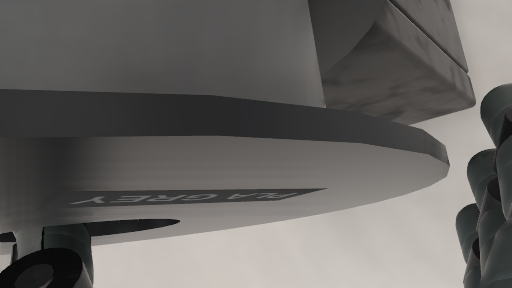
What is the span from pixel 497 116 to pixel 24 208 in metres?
0.100

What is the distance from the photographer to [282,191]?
82 millimetres

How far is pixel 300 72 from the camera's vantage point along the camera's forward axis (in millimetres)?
93

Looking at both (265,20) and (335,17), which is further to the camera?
(335,17)

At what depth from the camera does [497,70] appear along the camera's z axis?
33.8cm

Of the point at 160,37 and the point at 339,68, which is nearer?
the point at 160,37

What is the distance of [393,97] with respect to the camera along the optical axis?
24.5cm

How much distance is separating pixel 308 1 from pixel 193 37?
6.8 cm

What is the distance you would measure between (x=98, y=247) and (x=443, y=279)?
0.554 m

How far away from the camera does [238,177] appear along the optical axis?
0.205ft

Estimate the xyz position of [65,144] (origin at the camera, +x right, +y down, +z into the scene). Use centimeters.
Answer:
(-1.6, 0.0, 3.5)

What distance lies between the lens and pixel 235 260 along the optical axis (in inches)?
19.60

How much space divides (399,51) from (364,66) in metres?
0.017

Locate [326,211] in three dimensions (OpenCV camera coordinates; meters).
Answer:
(0.029, 0.028, 0.171)

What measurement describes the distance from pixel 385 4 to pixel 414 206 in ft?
0.790

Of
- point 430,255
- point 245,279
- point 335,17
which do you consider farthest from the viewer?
point 245,279

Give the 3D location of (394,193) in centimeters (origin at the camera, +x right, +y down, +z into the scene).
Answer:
(4.2, 1.5, 12.5)

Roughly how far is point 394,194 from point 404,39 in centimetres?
8.8

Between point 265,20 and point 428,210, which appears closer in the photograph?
point 265,20

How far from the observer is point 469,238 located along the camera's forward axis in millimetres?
115

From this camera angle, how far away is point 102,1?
0.211 ft

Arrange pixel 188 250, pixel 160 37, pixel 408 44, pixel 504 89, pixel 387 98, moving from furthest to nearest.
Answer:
pixel 188 250 → pixel 387 98 → pixel 408 44 → pixel 504 89 → pixel 160 37

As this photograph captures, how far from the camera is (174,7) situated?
2.77 inches
